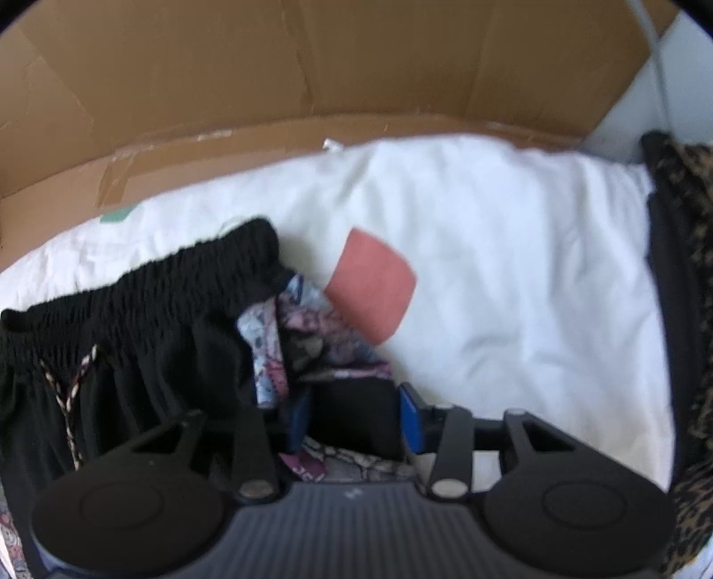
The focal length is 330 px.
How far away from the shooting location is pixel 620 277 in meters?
0.15

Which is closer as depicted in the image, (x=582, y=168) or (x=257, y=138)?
(x=582, y=168)

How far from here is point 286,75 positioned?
18.0cm

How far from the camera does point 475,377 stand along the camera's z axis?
15.5 centimetres

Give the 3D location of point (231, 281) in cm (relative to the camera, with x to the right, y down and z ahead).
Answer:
(-6.1, -1.5, 15.5)

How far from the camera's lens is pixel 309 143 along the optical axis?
21.7 centimetres

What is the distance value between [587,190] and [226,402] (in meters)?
0.24

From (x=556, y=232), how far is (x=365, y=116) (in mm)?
161

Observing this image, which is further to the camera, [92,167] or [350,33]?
[92,167]

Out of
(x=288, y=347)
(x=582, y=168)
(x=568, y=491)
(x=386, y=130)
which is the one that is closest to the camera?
(x=568, y=491)

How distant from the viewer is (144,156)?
8.83 inches

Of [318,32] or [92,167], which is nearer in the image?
[318,32]

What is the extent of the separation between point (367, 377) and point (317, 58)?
0.20 m

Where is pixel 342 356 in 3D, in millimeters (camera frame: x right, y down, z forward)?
(-5, 20, 148)

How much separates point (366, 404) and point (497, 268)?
0.323 feet

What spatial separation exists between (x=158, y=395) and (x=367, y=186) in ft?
0.53

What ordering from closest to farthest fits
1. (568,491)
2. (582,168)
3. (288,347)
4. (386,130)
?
1. (568,491)
2. (288,347)
3. (582,168)
4. (386,130)

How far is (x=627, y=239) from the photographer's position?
0.16 metres

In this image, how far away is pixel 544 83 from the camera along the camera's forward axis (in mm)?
158

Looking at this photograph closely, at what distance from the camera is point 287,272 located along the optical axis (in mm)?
157

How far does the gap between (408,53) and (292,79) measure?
8.2 centimetres

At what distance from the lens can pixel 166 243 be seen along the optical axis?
0.600 ft

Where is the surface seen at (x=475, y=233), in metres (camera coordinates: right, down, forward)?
(0.067, -0.043, 0.169)
